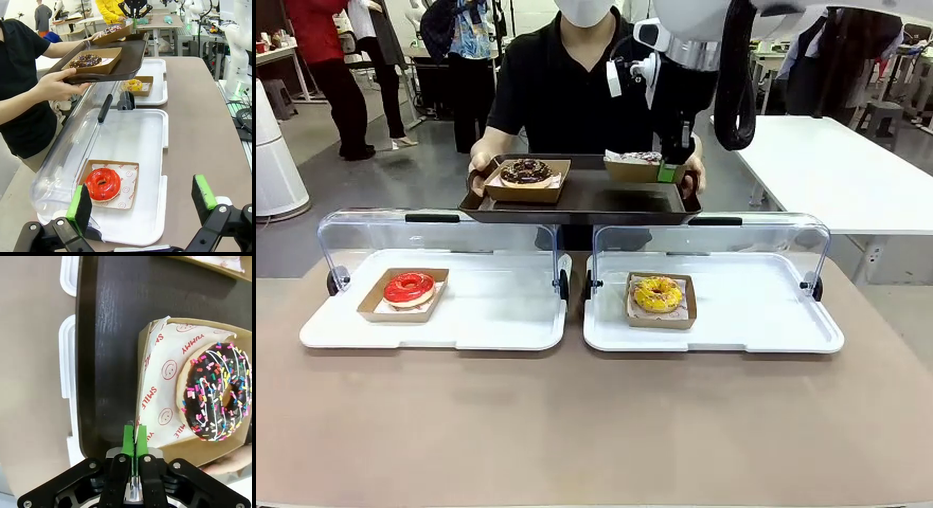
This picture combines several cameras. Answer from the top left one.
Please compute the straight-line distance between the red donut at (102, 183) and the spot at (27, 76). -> Somewhere around 47.1 cm.
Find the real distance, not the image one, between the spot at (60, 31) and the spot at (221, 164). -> Close to 449.0 cm.
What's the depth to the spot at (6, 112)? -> It's about 44.9 cm away.
